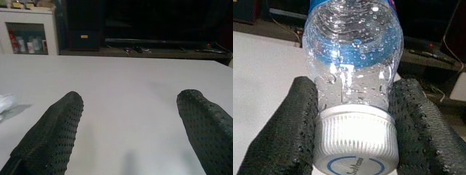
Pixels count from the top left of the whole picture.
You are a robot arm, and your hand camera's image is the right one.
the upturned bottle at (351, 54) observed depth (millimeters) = 103
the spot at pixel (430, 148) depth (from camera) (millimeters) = 66
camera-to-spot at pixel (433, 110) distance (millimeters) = 77
